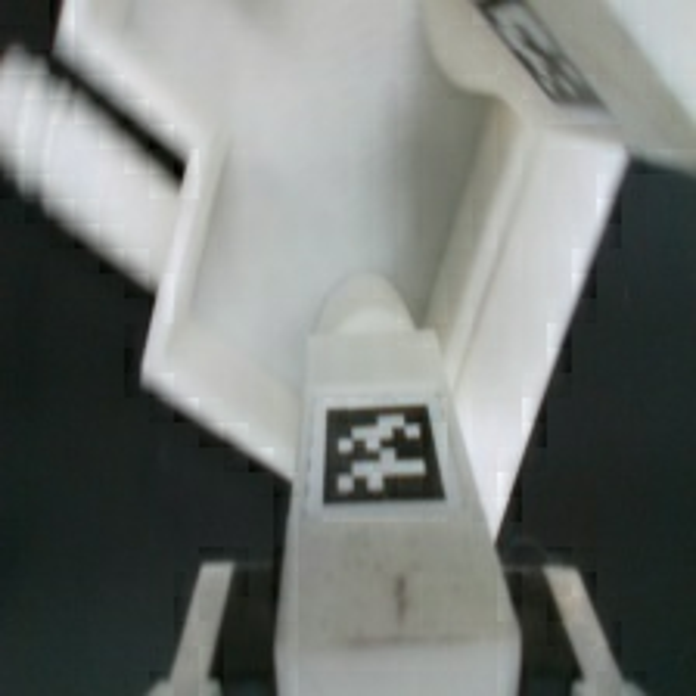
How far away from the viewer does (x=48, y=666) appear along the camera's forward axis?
15.8 centimetres

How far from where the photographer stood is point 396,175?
5.59 inches

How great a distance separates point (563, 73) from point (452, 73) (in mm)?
59

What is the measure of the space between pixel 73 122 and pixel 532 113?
108mm

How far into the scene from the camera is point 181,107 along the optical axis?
12.6 centimetres

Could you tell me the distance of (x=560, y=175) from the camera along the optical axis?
11.9 centimetres

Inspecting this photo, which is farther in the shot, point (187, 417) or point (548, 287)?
point (187, 417)

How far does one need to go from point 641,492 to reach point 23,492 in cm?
19.7

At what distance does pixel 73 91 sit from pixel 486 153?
112mm

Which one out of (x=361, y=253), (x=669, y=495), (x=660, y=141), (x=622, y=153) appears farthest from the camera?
(x=669, y=495)

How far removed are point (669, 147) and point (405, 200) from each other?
0.083 metres

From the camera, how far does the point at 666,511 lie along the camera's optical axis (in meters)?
0.167

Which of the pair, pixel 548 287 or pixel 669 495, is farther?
pixel 669 495

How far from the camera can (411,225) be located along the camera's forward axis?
0.474 ft

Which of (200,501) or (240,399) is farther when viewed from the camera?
(200,501)

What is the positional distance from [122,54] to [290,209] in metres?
0.047

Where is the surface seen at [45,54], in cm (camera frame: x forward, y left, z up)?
(13.1, 8.2, 4.3)

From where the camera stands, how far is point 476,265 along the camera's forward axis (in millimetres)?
122

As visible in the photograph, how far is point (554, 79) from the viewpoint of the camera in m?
0.083

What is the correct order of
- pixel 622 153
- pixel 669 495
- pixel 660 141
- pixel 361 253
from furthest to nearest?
pixel 669 495, pixel 361 253, pixel 622 153, pixel 660 141

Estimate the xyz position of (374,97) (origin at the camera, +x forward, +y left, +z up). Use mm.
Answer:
(138, -6, 39)

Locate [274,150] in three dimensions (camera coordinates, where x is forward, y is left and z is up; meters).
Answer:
(0.139, 0.022, 0.030)

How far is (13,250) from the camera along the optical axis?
13.8 cm
